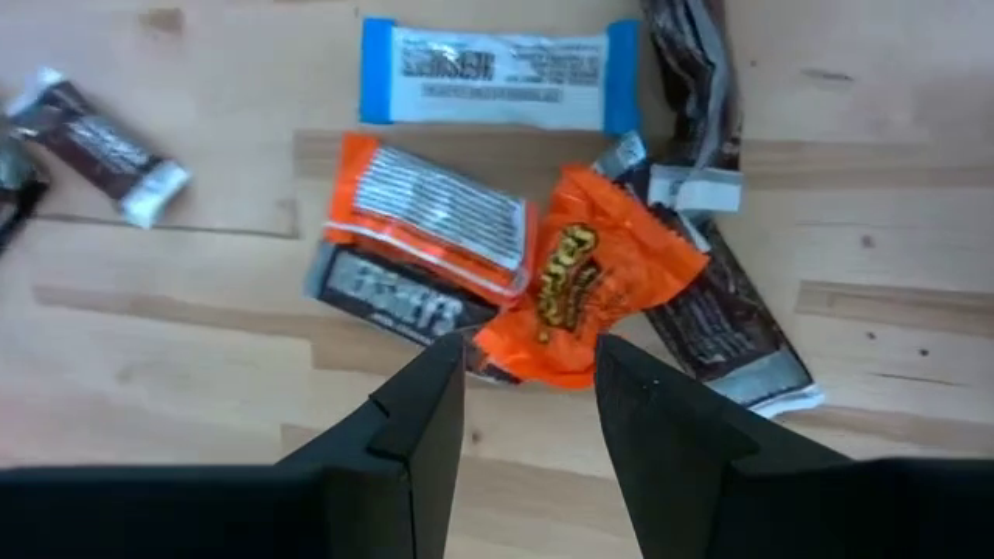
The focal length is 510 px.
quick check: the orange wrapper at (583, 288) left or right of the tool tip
right
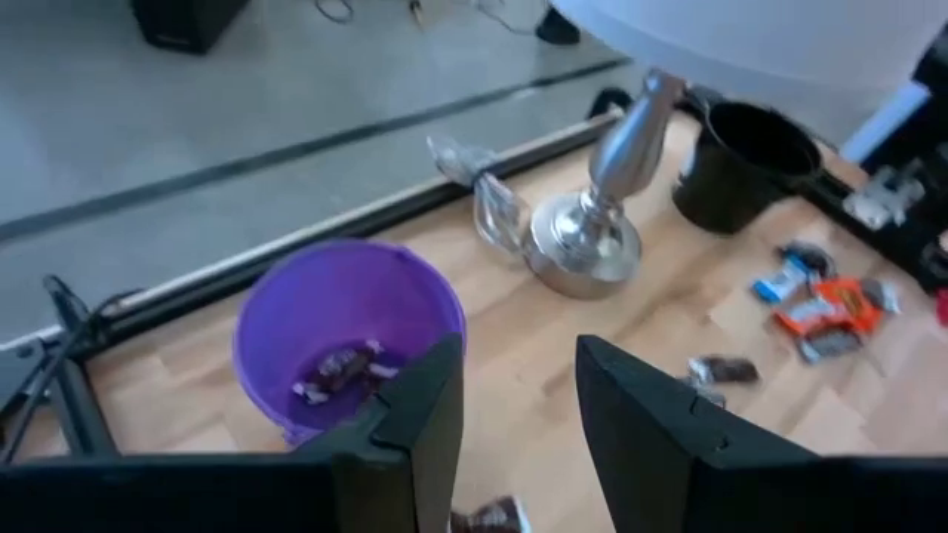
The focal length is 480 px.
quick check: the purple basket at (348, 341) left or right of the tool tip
left
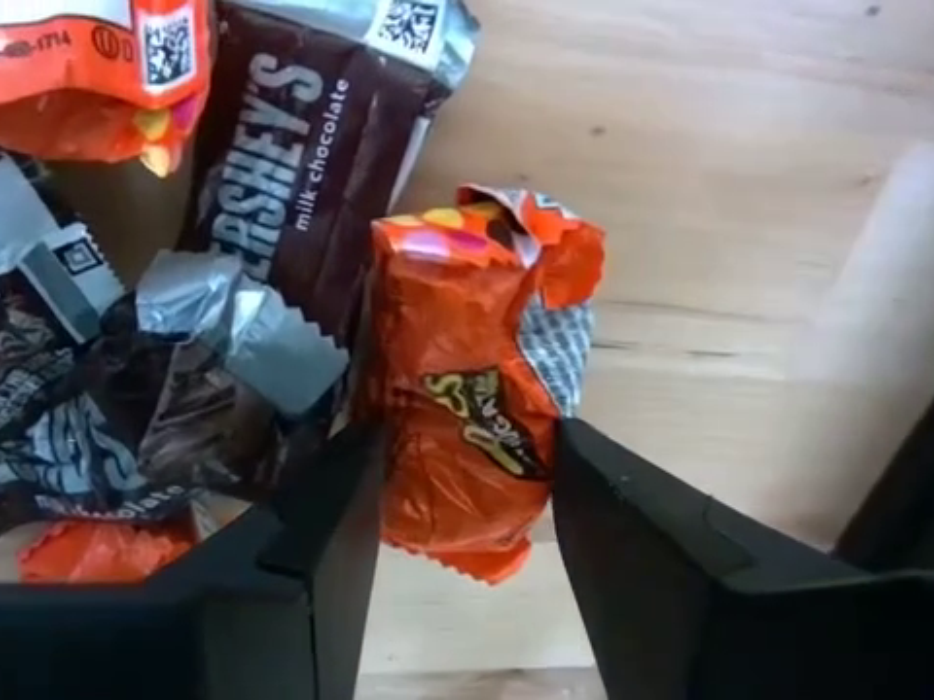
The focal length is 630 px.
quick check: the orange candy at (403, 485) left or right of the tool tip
left
